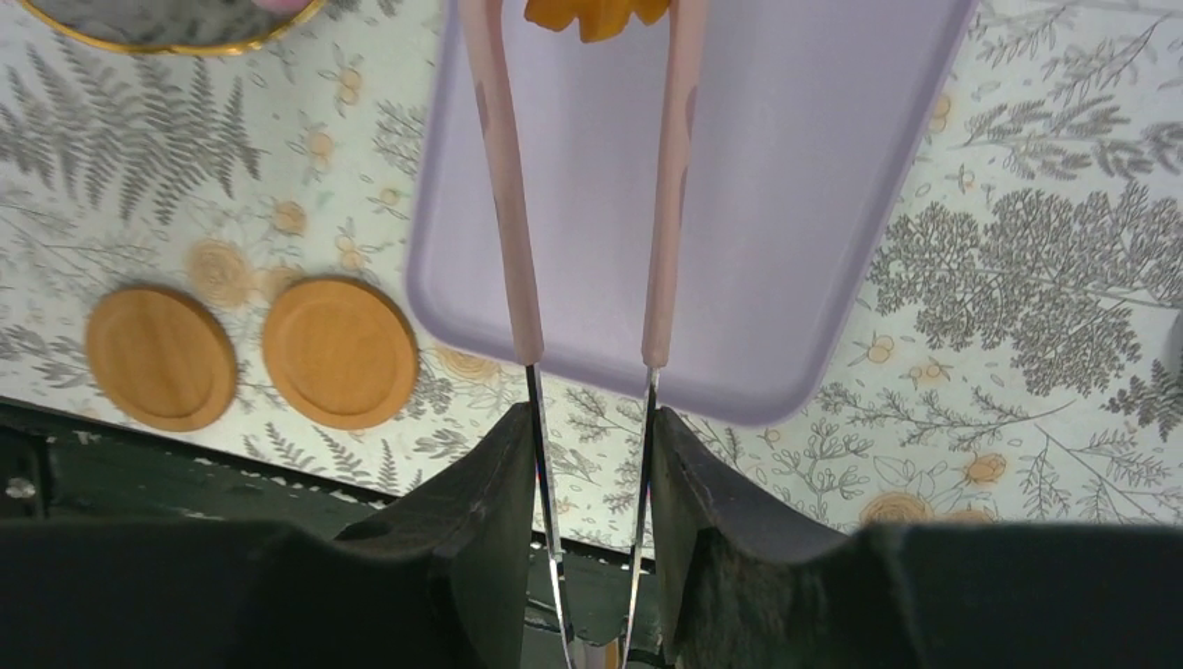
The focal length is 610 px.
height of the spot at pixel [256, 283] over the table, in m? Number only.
0.000
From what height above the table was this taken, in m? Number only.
0.307
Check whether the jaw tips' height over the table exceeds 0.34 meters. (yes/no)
No.
